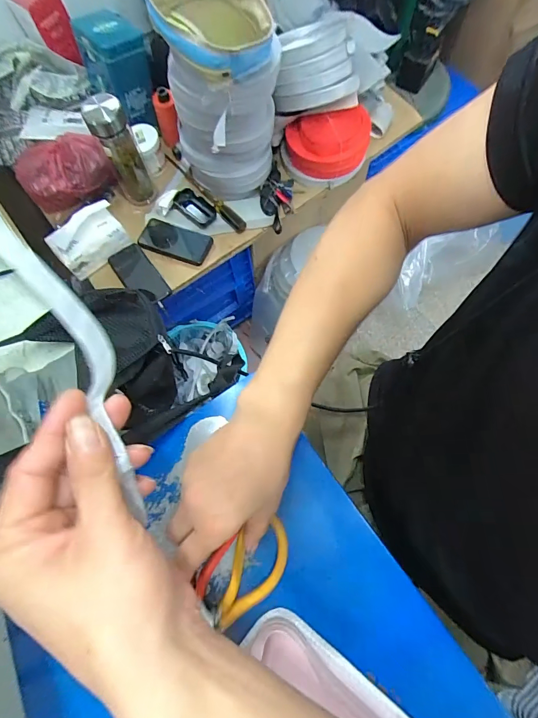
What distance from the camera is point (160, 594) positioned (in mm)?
161

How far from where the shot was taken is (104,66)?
791mm

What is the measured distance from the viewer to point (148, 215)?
0.838 metres

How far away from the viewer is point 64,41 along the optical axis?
0.842 m

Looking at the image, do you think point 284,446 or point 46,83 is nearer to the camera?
point 284,446

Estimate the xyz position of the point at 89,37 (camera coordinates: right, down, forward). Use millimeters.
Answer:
(-362, -646, 751)

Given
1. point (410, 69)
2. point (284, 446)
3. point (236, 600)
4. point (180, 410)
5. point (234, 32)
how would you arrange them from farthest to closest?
point (410, 69)
point (234, 32)
point (180, 410)
point (236, 600)
point (284, 446)

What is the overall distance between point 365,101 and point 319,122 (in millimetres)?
178

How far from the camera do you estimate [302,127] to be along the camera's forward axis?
0.771 metres

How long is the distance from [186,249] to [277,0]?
24.64 inches

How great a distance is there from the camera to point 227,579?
33.9 centimetres

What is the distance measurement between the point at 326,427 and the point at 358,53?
85.7cm

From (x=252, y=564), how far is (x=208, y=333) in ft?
2.413

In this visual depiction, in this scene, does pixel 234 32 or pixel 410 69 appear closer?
pixel 234 32

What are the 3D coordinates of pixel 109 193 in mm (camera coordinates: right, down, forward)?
(-378, -389, 864)

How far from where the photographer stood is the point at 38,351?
46.8cm

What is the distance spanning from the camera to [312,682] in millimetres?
292

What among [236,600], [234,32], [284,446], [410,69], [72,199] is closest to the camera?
[284,446]

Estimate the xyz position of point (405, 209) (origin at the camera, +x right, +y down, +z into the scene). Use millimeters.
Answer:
(117, -127, 313)

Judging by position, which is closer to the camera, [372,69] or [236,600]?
[236,600]

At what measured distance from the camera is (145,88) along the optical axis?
2.713ft

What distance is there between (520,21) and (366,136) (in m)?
0.744

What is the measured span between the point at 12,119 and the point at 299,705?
46.19 inches
